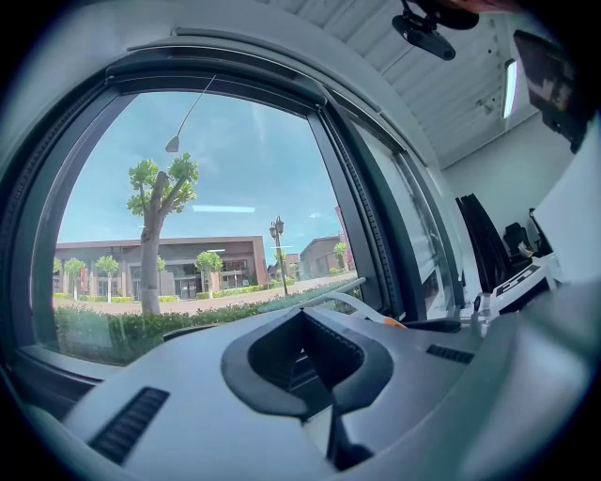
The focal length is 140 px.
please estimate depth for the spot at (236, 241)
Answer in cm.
27.7 cm
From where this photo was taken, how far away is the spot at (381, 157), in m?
1.319 m
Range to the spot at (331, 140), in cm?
40.2 cm
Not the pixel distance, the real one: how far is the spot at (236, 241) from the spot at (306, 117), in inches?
23.7 in
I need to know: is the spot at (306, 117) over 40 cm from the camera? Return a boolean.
true
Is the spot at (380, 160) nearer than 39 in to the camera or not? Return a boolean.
false
